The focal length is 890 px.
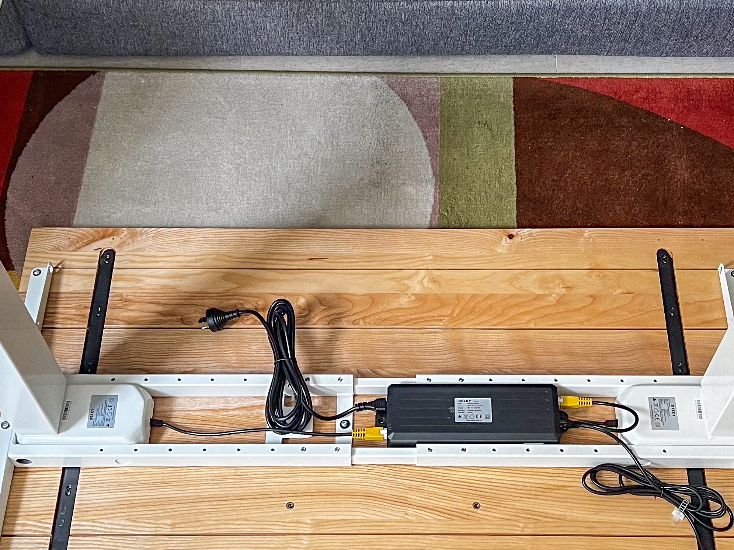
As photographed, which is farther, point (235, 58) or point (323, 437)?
point (235, 58)

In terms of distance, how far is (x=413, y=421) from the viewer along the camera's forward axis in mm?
1327

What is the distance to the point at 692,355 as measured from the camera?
4.72 feet

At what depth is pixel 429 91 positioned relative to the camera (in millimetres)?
1975

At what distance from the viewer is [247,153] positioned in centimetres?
189

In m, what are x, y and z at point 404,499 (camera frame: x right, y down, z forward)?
(0.06, 0.34, 1.32)

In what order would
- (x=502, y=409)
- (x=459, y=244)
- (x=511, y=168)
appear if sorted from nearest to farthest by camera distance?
(x=502, y=409) → (x=459, y=244) → (x=511, y=168)

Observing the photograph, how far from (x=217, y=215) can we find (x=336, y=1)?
1.67ft

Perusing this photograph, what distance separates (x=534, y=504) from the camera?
131cm

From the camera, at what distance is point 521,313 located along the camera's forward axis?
149cm

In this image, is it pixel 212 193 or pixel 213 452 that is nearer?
pixel 213 452

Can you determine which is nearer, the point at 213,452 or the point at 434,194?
the point at 213,452

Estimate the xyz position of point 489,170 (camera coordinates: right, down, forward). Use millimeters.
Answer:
(254, -218, 1856)

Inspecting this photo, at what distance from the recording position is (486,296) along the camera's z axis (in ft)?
4.97

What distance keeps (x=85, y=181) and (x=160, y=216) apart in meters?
0.19

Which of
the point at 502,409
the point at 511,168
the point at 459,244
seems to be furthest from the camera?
the point at 511,168

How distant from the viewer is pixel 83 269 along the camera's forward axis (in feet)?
5.07

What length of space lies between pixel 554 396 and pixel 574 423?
0.17 ft

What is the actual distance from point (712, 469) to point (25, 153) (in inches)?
57.9

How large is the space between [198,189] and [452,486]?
2.82 ft

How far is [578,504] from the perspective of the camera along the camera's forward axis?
4.29 ft

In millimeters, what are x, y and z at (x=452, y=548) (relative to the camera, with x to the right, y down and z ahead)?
(126, 402, 1285)

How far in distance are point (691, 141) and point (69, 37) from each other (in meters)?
1.35
